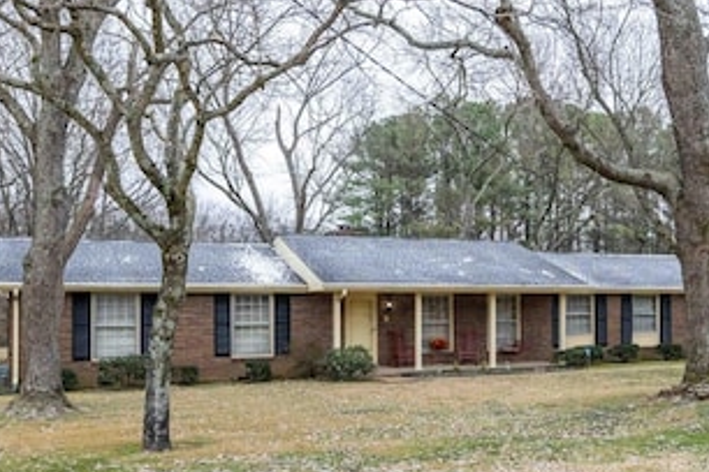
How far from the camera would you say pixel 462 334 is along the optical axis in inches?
860

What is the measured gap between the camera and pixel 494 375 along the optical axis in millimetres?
19576

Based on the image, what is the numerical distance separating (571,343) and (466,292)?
3437 millimetres

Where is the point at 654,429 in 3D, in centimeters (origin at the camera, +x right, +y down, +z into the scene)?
(361, 233, 978)

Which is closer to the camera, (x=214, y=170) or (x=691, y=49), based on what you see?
(x=691, y=49)

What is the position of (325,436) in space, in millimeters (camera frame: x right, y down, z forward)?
(-342, 2497, 10674)

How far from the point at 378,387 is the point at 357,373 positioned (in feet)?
5.85

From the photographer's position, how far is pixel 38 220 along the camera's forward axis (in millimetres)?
14395

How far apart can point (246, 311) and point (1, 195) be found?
18.7 meters

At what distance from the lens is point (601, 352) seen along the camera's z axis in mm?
22064

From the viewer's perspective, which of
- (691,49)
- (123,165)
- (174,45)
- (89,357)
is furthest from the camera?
(123,165)

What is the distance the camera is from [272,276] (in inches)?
797

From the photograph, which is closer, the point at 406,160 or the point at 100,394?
the point at 100,394

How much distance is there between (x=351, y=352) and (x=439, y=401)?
517cm

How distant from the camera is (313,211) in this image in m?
34.5

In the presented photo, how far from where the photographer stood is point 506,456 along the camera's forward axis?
8594mm

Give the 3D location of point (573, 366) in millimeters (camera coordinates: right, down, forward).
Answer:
(5609, 3354, 21238)

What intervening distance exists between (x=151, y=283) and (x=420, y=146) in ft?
55.6

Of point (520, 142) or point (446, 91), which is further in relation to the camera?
point (520, 142)

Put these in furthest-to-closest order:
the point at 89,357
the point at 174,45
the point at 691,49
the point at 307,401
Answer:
the point at 89,357 → the point at 307,401 → the point at 691,49 → the point at 174,45

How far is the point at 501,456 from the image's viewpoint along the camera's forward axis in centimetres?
861

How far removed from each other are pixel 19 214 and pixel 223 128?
9.92 meters

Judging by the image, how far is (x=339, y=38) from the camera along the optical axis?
32.3ft
